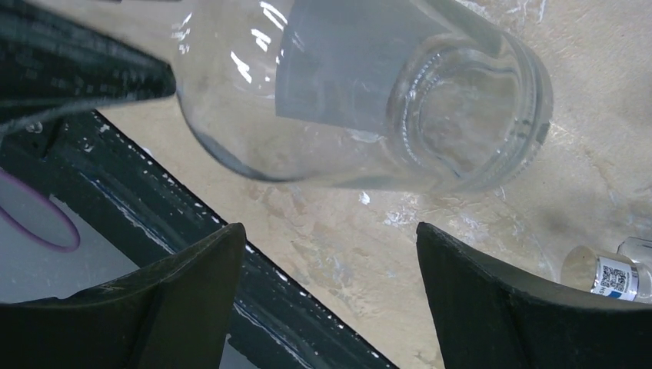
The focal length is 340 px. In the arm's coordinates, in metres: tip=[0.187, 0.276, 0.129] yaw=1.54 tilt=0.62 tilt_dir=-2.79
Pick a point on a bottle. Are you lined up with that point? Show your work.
Bottle: pixel (360, 94)
Where the gripper would land, going straight down: (368, 186)
Offset right in the image ~ -0.003 m
Offset up in the image ~ 0.069 m
Image right, in the arm's axes = (cos(yaw), sin(yaw)) = (cos(1.54), sin(1.54)) = (0.031, 1.000)
Image up, in the arm's axes = (-sin(yaw), cos(yaw)) = (-1.000, 0.031)
Move = offset right * image right + offset up * image up = -0.003 * (0.031, 1.000) + 0.069 * (-1.000, 0.031) = (-0.069, -0.001) m
Goal = tip + move = (0.187, 0.276) + (-0.069, -0.001) = (0.118, 0.275) m
Length of the move = sqrt((-0.069)**2 + (-0.001)**2) = 0.069 m
Lined up (within 0.02 m)? 0.069 >= 0.02, so no
